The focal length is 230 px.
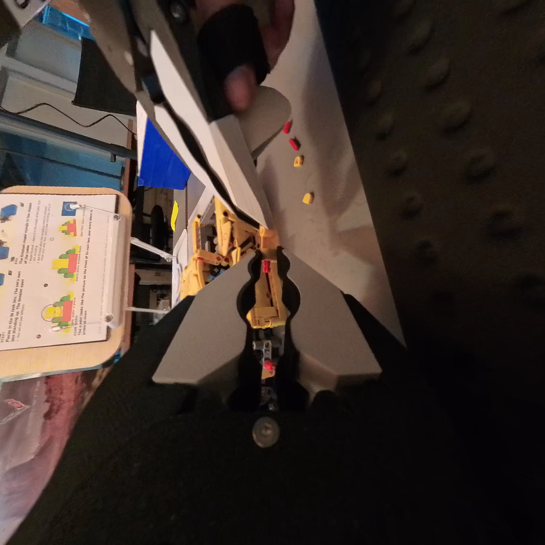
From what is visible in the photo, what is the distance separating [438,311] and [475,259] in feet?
0.074

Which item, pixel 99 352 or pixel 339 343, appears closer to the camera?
pixel 339 343

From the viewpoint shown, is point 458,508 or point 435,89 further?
point 435,89

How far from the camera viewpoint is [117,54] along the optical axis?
0.426ft

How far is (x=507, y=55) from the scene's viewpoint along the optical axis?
72 mm

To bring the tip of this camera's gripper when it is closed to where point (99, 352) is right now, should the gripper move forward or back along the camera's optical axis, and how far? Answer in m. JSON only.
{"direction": "forward", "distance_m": 0.238}

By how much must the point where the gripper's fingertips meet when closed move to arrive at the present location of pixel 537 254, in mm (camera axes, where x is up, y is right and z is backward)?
(-9, 76, 87)

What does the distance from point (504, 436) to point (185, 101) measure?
0.595 ft

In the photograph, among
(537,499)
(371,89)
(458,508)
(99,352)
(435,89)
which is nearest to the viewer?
(458,508)

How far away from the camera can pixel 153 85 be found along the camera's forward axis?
0.445 ft

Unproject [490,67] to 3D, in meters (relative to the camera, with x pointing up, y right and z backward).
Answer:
(0.068, 0.072, -0.076)

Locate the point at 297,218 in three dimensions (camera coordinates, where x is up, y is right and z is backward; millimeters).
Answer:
(46, 21, -196)

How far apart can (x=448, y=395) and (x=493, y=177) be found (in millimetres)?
78

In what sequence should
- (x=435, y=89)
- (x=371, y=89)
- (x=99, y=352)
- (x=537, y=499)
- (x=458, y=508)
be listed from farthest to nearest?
1. (x=99, y=352)
2. (x=371, y=89)
3. (x=435, y=89)
4. (x=537, y=499)
5. (x=458, y=508)

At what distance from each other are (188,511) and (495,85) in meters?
0.138

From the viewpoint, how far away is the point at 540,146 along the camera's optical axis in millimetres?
65

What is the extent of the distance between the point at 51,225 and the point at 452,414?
0.604 m

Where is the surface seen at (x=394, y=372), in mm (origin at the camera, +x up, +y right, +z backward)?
(-29, 35, -66)

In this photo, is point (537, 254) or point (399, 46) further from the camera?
point (399, 46)

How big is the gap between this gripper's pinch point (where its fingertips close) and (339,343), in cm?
8.9

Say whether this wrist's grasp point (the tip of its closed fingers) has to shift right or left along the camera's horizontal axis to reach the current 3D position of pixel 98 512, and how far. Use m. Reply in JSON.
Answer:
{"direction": "left", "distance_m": 0.030}

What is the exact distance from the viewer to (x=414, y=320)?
98 mm

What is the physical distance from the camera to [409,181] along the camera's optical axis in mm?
99

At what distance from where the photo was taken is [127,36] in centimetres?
10.9

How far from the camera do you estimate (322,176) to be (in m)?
0.173

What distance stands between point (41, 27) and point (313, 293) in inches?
265.08

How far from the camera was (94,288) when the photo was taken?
16.07 inches
